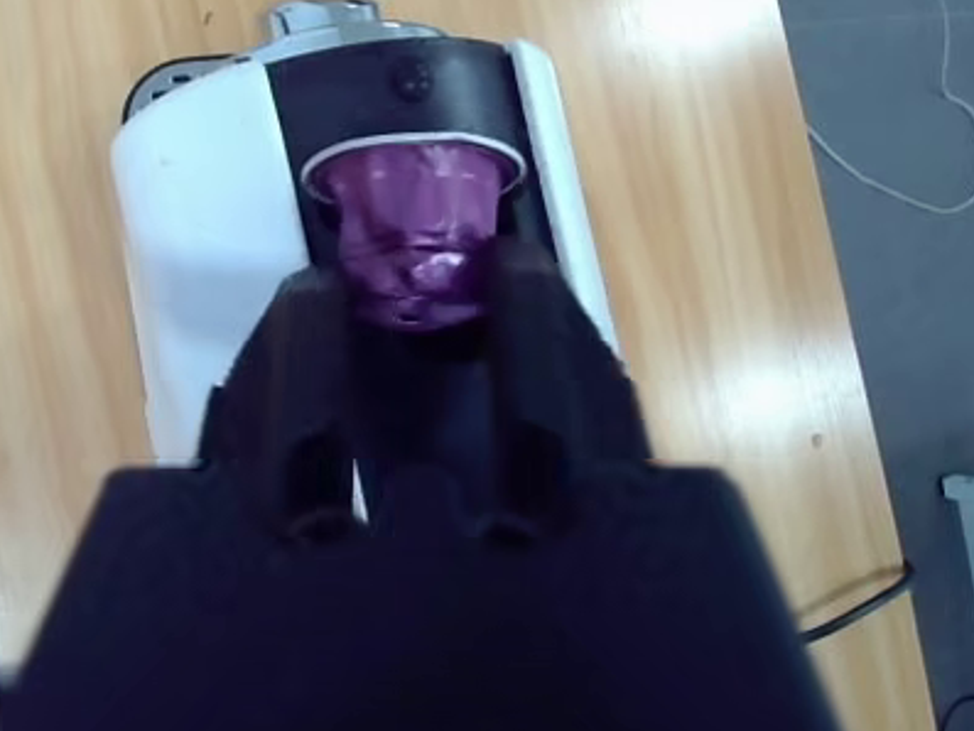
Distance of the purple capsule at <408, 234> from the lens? About 0.108m.
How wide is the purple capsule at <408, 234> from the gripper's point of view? About 0.025m.
